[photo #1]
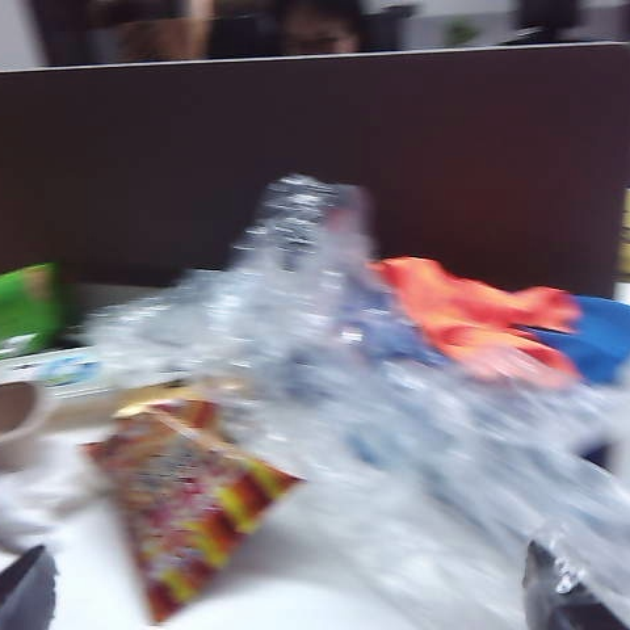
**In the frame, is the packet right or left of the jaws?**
Left

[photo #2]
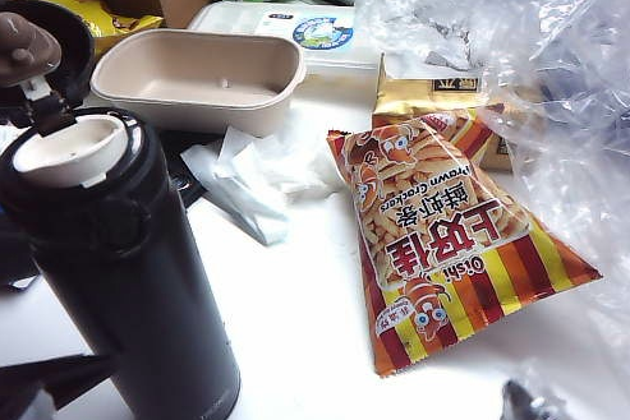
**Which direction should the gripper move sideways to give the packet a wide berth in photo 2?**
Left

